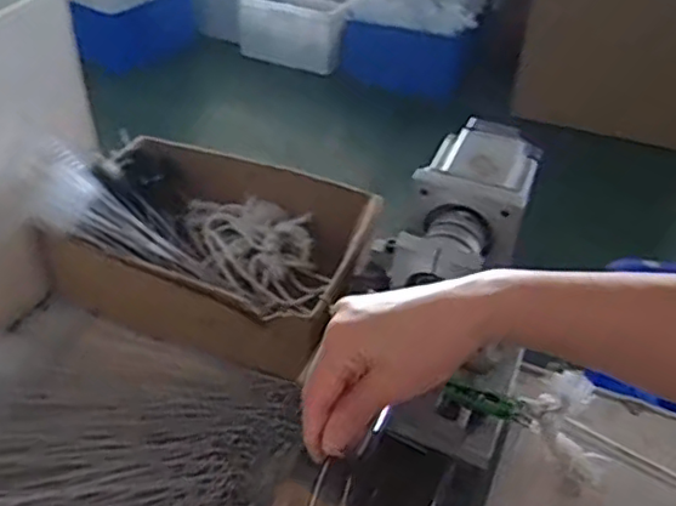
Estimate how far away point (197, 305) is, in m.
0.646
